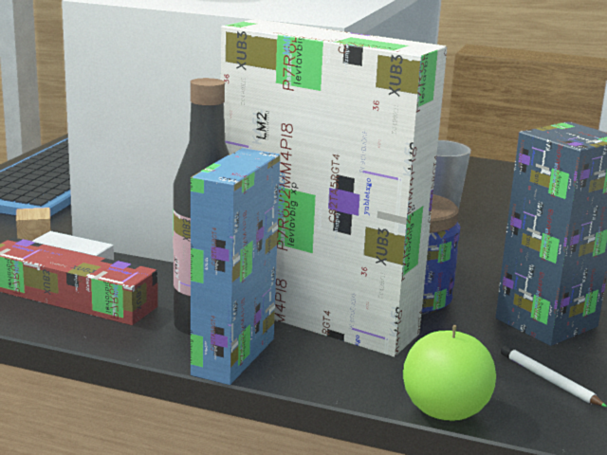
Input: Give me the depth of the box at pixel column 78, row 281. Round it. Tell me briefly.
Output: Maybe 92 centimetres.
Input: Calculate the distance from the pen at pixel column 551, row 376 to the box at pixel column 78, row 281. Round it. Tell me briefly.
Output: Best guess: 44 centimetres.
Input: How far apart are pixel column 22, row 214 and pixel column 369, row 58 in real space, point to point? Round it. Tell me briefly.
Output: Approximately 47 centimetres.
Input: What is the depth value of pixel column 536, row 154? Round it. Tell me briefly.
Output: Roughly 88 centimetres from the viewpoint.
Input: I'd like to know the distance between pixel column 536, row 154 and pixel column 297, row 169. Round it. Answer in a sentence.
Output: That's roughly 22 centimetres.
